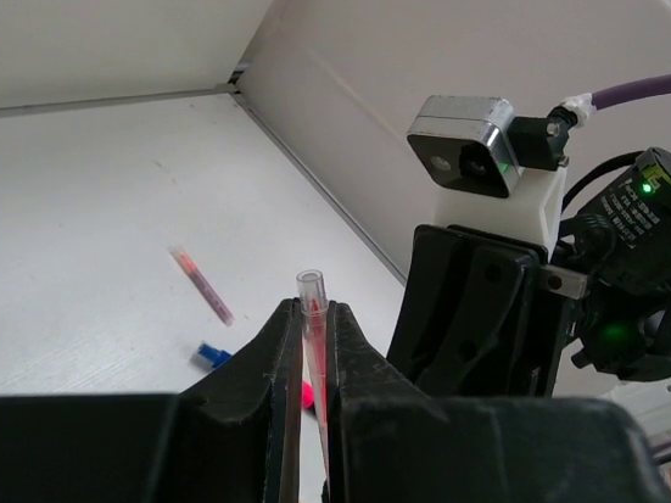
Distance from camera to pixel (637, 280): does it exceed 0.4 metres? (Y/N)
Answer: N
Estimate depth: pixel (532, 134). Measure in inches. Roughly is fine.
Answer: 7 inches
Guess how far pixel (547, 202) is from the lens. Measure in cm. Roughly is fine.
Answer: 20 centimetres
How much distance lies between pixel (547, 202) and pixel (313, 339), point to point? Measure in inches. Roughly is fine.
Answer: 5 inches
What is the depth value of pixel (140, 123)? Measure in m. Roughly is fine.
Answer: 0.71 metres
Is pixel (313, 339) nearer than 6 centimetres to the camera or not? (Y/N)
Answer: N
